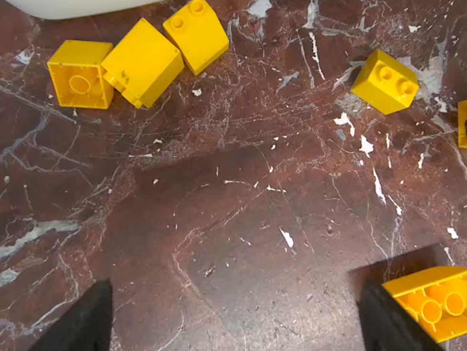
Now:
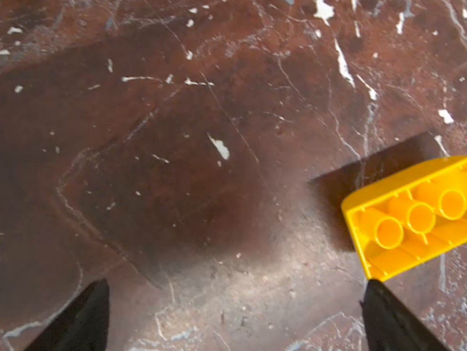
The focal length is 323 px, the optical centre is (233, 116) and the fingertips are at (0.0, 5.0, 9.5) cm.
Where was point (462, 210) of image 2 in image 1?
[462, 309]
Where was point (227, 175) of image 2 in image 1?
[290, 259]
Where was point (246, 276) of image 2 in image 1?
[299, 338]
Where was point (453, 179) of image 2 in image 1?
[456, 285]
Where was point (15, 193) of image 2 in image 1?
[144, 254]
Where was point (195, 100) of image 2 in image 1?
[272, 201]
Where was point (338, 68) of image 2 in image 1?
[374, 189]
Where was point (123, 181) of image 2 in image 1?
[218, 255]
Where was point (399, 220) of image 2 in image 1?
[415, 310]
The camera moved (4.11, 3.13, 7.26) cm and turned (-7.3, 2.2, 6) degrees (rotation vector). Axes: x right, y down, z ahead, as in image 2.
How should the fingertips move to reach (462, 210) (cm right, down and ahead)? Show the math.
Match in image 1: (462, 309)
Lens distortion: small, but non-square pixels can throw off triangulation
Depth by eye ≈ 14.4 cm
Right of the camera ≈ 10.2 cm
Down from the camera ≈ 3.9 cm
Offset = (right, down, depth) - fingertips = (10.2, 3.9, 14.4) - (0.0, 5.0, 9.5) = (10.2, -1.1, 4.9) cm
Would closing now pinch that exact spot? no
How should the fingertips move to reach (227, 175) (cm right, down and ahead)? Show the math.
Match in image 1: (290, 259)
Lens distortion: small
With the camera's turn undone = (290, 259) rotated by (7.3, -2.2, -6) degrees = (287, 206)
Shift in x = 287 - 227 = 60 px
Pixels from centre = 287 - 233 = 54 px
Depth = (focal length * move right - pixels from centre * move ahead) / shift = (323 * 4.11 - 54 * 7.26) / 60 = (1327.53 - 392.04) / 60 = 935.49 / 60 = 15.6 cm
Right of the camera = (x - centre x) * depth / focal length = (227 - 233) * 15.6 / 323 = -0.3 cm
Down from the camera = (y - centre y) * depth / focal length = (175 - 116) * 15.6 / 323 = 2.8 cm
Offset = (right, down, depth) - fingertips = (-0.3, 2.8, 15.6) - (0.0, 5.0, 9.5) = (-0.3, -2.2, 6.1) cm
Would closing now pinch that exact spot? no
